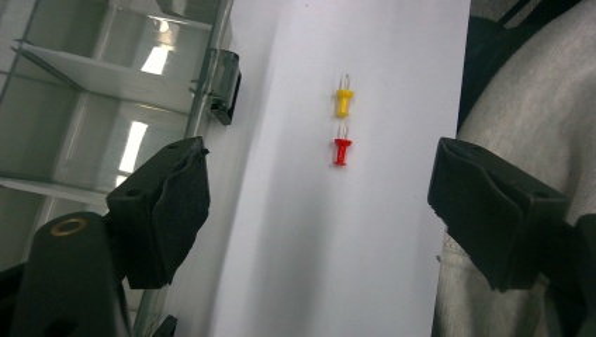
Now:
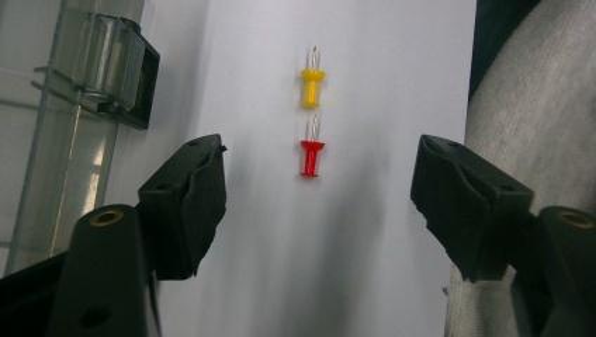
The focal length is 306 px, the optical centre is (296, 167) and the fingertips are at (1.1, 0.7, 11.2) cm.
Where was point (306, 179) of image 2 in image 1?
[337, 167]
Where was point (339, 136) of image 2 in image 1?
[362, 138]
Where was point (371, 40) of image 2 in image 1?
[387, 71]
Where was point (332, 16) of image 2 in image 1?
[359, 53]
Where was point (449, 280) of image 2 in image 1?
[442, 246]
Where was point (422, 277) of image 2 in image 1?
[421, 245]
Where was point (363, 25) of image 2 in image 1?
[381, 61]
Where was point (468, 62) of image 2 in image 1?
[458, 90]
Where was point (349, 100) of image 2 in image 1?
[370, 112]
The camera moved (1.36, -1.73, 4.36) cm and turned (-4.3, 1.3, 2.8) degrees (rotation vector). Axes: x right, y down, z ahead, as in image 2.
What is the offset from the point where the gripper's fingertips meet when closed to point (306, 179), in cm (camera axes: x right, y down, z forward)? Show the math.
Same point in image 1: (337, 167)
Lens distortion: small
Without the rotation = (337, 167) rotated by (4.3, -1.3, -2.8) degrees = (329, 142)
Shift in y = 142 - 179 = -37 px
Pixels from centre = 142 - 167 = -25 px
Depth = (focal length × move down - pixels from centre × move ahead) / shift = (306 × (-1.73) - (-25) × 4.36) / (-37) = (-529.38 - (-109)) / (-37) = -420.38 / (-37) = 11.4 cm
Right of the camera = (x - centre x) × depth / focal length = (306 - 296) × 11.4 / 306 = 0.4 cm
Down from the camera = (y - centre y) × depth / focal length = (179 - 167) × 11.4 / 306 = 0.4 cm
From the fingertips = (right, down, depth) - fingertips = (0.4, 0.4, 11.4) - (1.1, 0.7, 11.2) = (-0.7, -0.3, 0.2) cm
Between the fingers? yes
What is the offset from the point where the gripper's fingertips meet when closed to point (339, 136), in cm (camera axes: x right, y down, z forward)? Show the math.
Same point in image 1: (362, 138)
Lens distortion: small
Without the rotation = (362, 138) rotated by (4.3, -1.3, -2.8) degrees = (353, 112)
Shift in y = 112 - 136 = -24 px
Pixels from centre = 112 - 167 = -55 px
Depth = (focal length × move down - pixels from centre × move ahead) / shift = (306 × (-1.73) - (-55) × 4.36) / (-24) = (-529.38 - (-239.8)) / (-24) = -289.58 / (-24) = 12.1 cm
Right of the camera = (x - centre x) × depth / focal length = (339 - 296) × 12.1 / 306 = 1.7 cm
Down from the camera = (y - centre y) × depth / focal length = (136 - 167) × 12.1 / 306 = -1.2 cm
From the fingertips = (right, down, depth) - fingertips = (1.7, -1.2, 12.1) - (1.1, 0.7, 11.2) = (0.6, -1.9, 0.9) cm
Between the fingers? maybe
